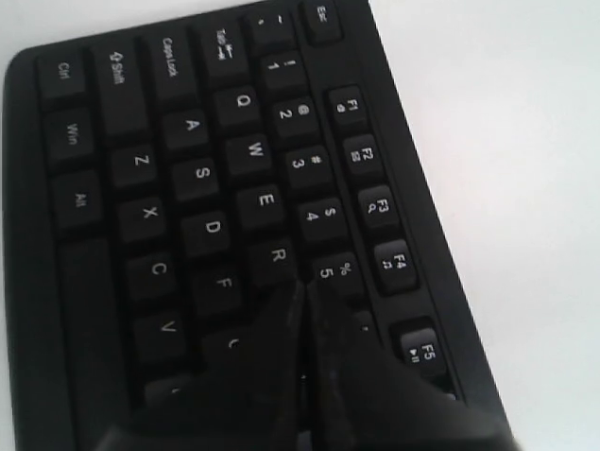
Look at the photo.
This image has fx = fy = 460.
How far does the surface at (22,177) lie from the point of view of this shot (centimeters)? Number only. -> 15.7
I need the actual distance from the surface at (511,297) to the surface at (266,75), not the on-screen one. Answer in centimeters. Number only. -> 11.7
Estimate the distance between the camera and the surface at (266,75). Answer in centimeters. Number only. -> 16.2
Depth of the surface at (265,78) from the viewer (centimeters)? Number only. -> 16.2
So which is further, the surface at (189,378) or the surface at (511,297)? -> surface at (511,297)
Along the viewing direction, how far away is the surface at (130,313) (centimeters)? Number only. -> 14.4
